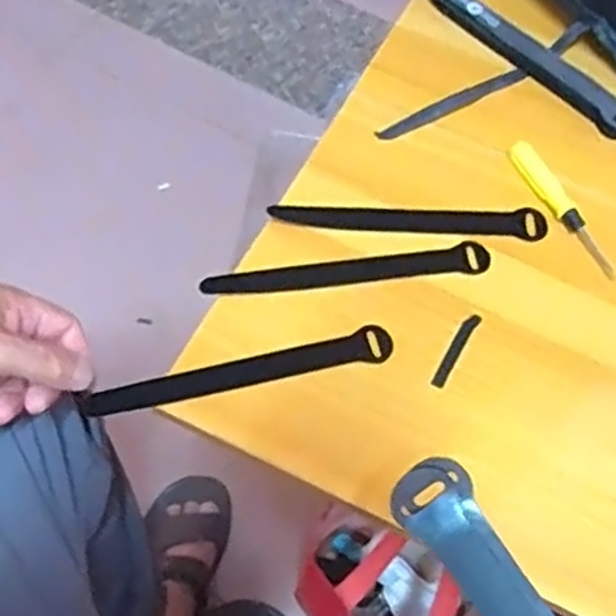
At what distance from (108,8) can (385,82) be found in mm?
883

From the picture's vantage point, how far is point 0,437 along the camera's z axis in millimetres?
525

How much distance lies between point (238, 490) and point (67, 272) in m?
0.442

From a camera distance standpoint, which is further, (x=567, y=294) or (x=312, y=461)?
(x=567, y=294)

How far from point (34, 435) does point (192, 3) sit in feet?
3.365

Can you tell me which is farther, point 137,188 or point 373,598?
point 137,188

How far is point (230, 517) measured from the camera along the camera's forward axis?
3.082ft

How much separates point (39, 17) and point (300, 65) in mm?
431

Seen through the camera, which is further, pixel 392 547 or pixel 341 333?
pixel 392 547

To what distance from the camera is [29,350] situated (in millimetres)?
465

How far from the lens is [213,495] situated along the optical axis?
958mm

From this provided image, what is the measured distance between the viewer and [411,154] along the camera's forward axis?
2.009ft

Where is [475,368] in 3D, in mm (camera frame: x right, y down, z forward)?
(111, 40, 526)

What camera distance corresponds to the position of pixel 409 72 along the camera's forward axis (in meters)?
0.643

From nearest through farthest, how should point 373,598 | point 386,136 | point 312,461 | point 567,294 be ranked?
point 312,461
point 567,294
point 386,136
point 373,598

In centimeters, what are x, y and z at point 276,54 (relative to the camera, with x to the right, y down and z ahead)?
(-5.1, -40.6, 132.9)

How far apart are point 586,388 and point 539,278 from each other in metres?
0.086

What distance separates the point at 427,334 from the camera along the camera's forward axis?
53.5 centimetres

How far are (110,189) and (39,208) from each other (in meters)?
0.108

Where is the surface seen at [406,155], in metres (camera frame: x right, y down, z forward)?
(0.074, -0.113, 0.612)

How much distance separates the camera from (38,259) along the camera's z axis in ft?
3.901

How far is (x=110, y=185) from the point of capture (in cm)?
122.7

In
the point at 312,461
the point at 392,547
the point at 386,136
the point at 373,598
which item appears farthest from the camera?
the point at 373,598
